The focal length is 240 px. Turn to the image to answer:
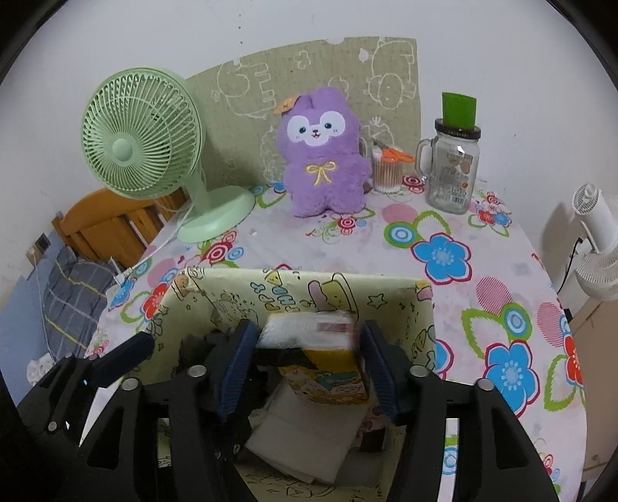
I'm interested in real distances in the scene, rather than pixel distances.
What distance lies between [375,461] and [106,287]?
38.81 inches

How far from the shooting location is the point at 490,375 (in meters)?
0.159

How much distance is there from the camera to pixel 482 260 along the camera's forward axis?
0.829ft

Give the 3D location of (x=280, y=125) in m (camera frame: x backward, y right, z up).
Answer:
(-0.347, -0.044, 0.231)

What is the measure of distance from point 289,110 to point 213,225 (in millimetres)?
238

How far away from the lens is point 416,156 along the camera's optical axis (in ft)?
1.077

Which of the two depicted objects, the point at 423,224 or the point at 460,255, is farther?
the point at 423,224

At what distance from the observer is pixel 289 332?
11.1cm

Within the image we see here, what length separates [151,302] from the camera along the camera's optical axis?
31.2cm

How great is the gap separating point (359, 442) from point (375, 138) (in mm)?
462

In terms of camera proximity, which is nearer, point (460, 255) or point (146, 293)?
point (460, 255)

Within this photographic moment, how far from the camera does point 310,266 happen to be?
1.002 ft

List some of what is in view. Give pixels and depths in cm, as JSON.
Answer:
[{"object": "box", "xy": [423, 320], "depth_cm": 12.4}, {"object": "tissue pack", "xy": [323, 358], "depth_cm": 10.5}]

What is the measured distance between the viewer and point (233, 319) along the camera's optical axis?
0.727 ft

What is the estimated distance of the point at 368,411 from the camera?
0.522ft

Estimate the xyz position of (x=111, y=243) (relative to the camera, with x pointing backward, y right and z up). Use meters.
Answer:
(-0.693, -0.762, 0.083)

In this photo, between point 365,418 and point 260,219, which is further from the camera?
point 260,219

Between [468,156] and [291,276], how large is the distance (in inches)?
11.90
